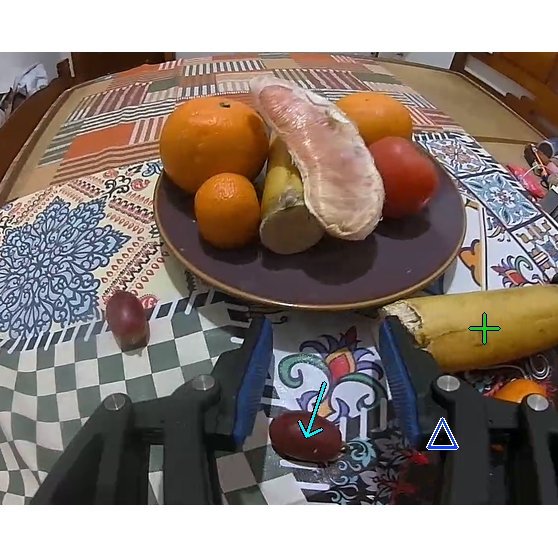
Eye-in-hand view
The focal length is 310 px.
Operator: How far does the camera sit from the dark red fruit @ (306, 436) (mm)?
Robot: Estimated at 104 millimeters.
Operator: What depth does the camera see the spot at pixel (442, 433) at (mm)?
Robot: Roughly 60 millimeters.
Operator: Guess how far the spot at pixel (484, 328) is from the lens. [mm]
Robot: Depth: 107 millimeters.
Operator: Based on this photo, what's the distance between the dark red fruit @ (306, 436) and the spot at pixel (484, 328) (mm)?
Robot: About 84 millimeters apart.
